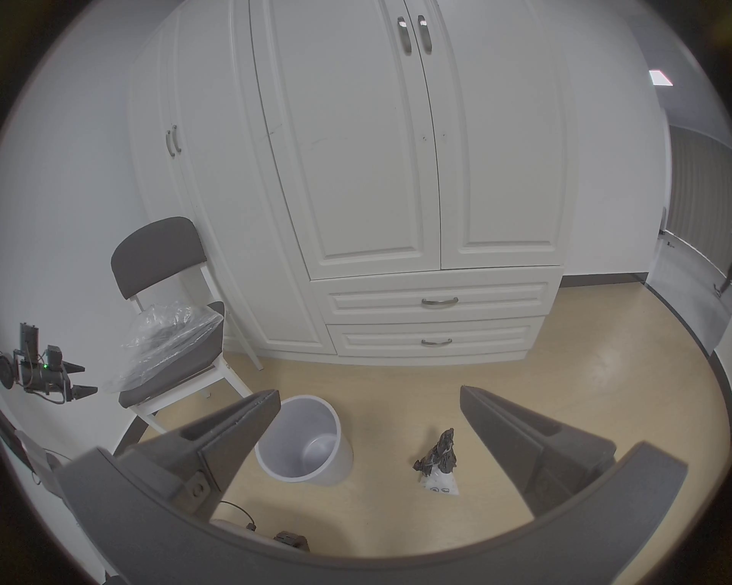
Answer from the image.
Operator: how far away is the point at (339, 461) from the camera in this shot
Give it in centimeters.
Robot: Looks like 38 cm.
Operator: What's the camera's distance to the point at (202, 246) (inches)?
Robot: Maybe 24 in.
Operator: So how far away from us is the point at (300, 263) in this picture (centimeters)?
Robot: It's 60 cm away.
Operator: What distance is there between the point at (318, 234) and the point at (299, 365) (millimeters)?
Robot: They're about 658 mm apart.
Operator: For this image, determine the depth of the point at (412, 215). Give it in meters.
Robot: About 0.47 m from the camera.
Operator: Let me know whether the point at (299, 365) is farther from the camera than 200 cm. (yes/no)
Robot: No
